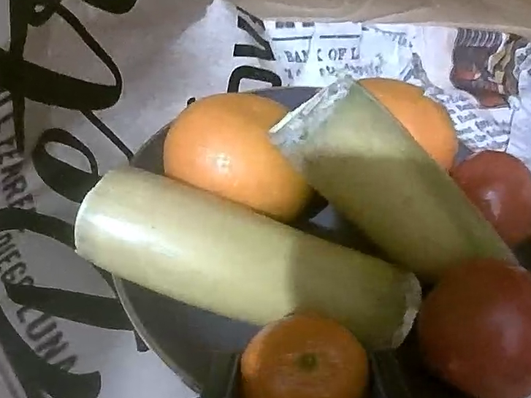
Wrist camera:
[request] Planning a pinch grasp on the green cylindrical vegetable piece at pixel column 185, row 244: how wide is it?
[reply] To grasp the green cylindrical vegetable piece at pixel column 185, row 244, the gripper must open about 35 mm.
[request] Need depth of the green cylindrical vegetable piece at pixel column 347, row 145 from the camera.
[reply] Judging by eye, the green cylindrical vegetable piece at pixel column 347, row 145 is 134 mm from the camera.
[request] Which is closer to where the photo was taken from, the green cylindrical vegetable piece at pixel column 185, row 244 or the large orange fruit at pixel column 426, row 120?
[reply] Of the green cylindrical vegetable piece at pixel column 185, row 244 and the large orange fruit at pixel column 426, row 120, the shallower in depth is the green cylindrical vegetable piece.
